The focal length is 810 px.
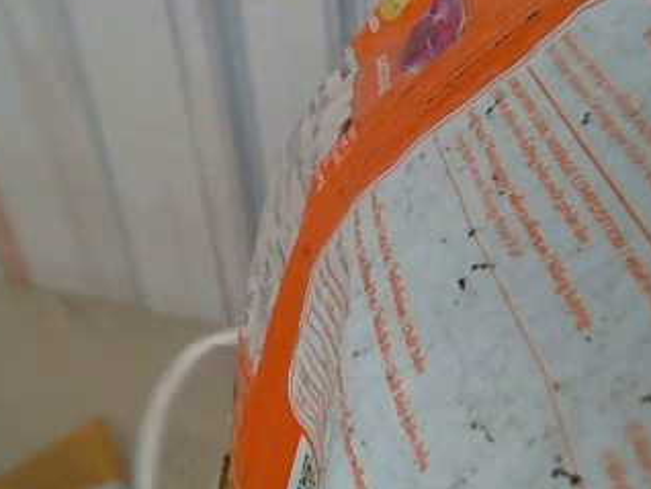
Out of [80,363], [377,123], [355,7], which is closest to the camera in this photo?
[377,123]

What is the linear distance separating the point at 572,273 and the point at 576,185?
0.40 inches

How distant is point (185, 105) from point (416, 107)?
1.656ft

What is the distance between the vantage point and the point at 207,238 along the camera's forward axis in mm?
664

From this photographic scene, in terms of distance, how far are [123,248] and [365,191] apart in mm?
634

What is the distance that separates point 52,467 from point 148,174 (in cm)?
23.1

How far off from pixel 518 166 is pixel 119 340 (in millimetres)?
673

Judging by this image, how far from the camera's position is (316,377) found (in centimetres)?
9.5

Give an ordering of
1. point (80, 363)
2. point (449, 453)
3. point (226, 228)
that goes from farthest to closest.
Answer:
point (80, 363) > point (226, 228) > point (449, 453)

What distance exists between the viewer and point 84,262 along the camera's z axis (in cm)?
74.0

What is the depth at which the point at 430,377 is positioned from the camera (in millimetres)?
75

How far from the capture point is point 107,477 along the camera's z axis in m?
0.570

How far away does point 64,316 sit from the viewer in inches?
29.50

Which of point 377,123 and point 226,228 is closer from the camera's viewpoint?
point 377,123

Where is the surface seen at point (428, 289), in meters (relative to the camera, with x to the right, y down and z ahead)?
(0.011, 0.005, 0.082)

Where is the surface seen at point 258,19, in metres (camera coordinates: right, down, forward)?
(-0.042, -0.144, 0.524)

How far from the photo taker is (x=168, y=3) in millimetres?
542

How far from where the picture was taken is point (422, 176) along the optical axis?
94 mm

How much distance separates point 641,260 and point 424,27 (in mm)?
60

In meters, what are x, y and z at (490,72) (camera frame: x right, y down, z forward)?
(0.020, -0.021, 0.097)

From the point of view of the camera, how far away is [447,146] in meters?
0.094

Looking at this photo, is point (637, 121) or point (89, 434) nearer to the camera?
point (637, 121)

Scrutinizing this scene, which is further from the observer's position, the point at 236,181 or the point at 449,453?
the point at 236,181
